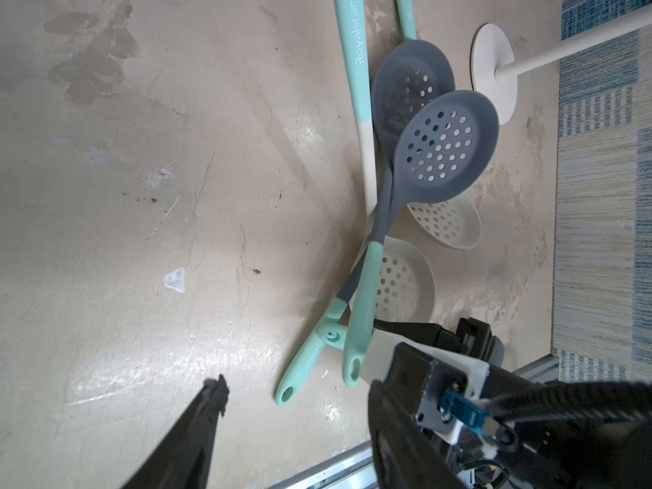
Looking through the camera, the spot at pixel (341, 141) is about 27.6cm away.
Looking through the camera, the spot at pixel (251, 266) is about 22.3cm away.
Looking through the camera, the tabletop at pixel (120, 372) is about 17.0cm away.
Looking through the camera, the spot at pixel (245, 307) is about 22.1cm away.
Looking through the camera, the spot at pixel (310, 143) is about 25.5cm away.
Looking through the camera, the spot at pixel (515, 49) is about 51.5cm away.
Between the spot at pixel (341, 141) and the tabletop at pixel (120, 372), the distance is 25.6cm.
